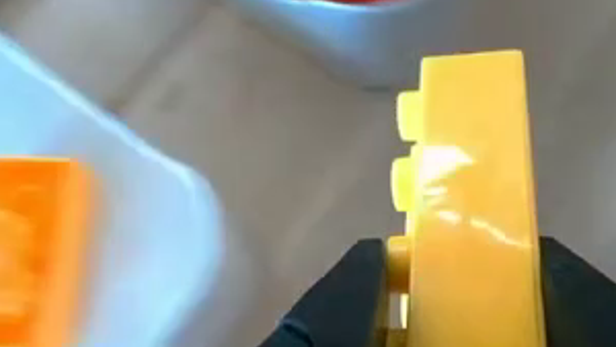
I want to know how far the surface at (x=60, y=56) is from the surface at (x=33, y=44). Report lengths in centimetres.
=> 1.4 cm
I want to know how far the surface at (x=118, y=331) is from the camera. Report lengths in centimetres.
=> 24.6 cm
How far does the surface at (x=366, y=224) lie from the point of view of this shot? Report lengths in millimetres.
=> 241 mm
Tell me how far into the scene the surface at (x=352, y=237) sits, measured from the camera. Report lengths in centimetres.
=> 24.1 cm
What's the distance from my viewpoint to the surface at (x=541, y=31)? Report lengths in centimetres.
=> 24.6 cm
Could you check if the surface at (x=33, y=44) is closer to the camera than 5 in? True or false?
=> false
